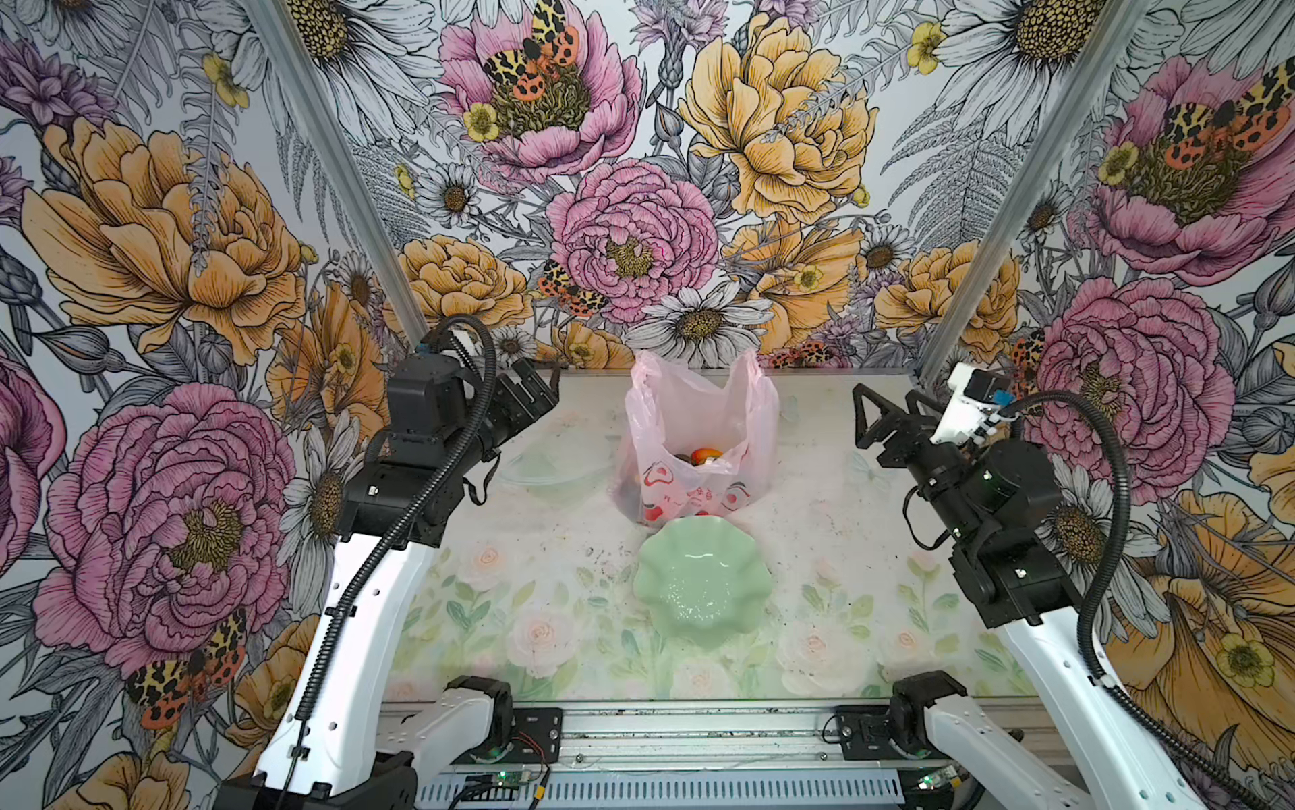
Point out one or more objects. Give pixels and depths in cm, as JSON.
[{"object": "white vented cable duct", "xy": [432, 788], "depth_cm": 71.4}]
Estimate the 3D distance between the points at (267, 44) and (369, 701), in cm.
90.2
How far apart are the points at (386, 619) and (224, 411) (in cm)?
46.4
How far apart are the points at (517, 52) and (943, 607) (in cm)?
114.1
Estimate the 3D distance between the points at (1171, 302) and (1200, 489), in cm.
24.7
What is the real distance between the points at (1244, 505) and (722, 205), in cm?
84.9
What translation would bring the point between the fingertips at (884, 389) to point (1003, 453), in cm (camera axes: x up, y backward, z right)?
-7.0, 17.8, 3.5
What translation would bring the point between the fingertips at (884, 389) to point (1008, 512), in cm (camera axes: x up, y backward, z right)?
-12.5, 18.4, 3.5
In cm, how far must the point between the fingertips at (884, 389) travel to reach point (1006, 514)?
22.6
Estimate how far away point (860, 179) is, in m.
0.94
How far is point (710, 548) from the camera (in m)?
0.93
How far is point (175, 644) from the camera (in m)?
0.60
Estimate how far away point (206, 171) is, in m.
0.64
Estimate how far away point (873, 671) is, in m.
0.82
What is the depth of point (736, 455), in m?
0.81
